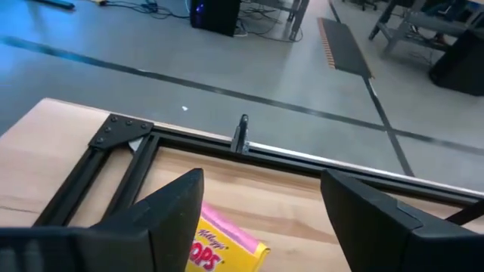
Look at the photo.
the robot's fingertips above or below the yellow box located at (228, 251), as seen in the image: above
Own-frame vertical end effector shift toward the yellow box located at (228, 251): down
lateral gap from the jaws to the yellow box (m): left by 0.020
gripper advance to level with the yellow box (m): 0.027
